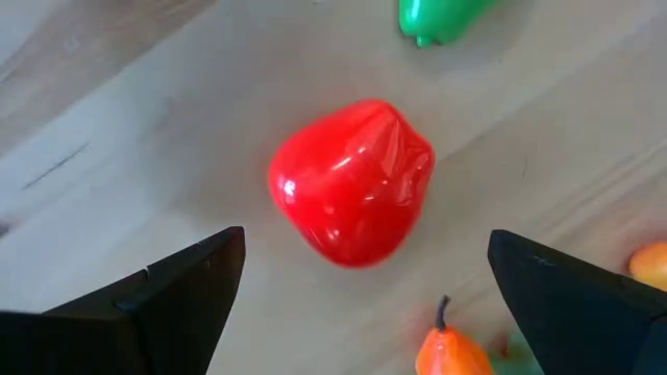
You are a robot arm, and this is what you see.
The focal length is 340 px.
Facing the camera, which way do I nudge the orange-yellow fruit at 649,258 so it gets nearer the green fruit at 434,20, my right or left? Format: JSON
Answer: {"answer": "right"}
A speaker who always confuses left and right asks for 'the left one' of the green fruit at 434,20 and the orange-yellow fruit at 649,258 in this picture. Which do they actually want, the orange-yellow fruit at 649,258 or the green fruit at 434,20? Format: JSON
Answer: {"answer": "the orange-yellow fruit"}
